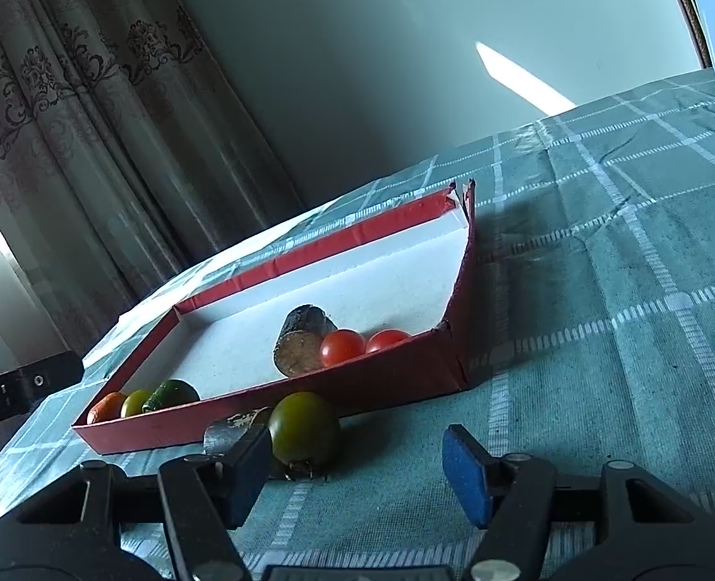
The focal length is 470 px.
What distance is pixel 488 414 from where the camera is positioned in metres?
0.185

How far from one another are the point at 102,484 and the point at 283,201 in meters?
1.437

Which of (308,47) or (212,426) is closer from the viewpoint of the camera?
(212,426)

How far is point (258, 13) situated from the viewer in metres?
1.182

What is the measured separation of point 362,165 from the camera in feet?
4.338

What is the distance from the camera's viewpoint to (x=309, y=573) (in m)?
0.054

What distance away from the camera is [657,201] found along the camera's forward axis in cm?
25.4

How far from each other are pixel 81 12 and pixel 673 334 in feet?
4.517

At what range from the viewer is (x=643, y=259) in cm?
21.7

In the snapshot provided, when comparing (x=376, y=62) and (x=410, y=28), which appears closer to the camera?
(x=410, y=28)

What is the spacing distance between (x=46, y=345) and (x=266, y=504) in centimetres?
97.3

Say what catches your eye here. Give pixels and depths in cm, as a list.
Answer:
- desk [679,343]: 15.7 cm

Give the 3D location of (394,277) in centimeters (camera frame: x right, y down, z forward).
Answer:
(2.7, -1.0, 34.6)

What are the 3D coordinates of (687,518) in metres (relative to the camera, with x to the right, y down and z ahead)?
(0.056, 0.038, 0.059)

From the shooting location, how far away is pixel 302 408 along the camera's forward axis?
0.670ft

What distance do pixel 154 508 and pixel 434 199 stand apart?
315mm

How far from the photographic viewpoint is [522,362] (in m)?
0.201

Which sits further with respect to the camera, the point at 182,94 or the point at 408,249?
the point at 182,94
